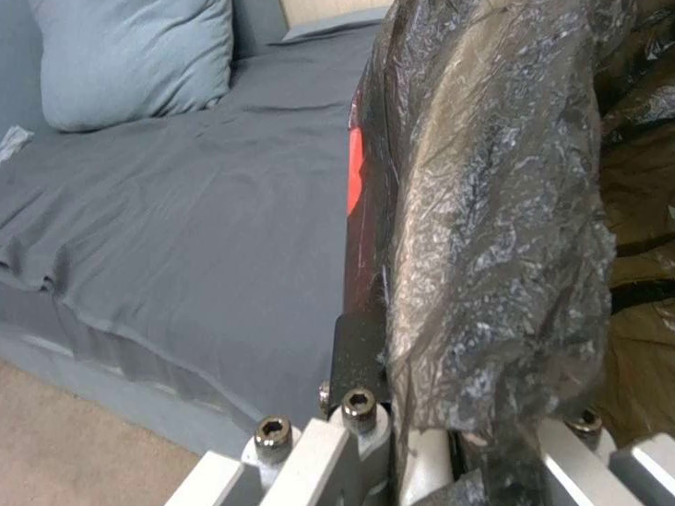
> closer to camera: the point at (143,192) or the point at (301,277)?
point at (301,277)
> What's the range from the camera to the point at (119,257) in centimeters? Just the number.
63.9
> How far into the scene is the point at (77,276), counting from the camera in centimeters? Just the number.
64.4
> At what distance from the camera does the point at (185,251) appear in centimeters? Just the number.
59.3
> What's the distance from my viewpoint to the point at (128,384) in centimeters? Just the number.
68.3
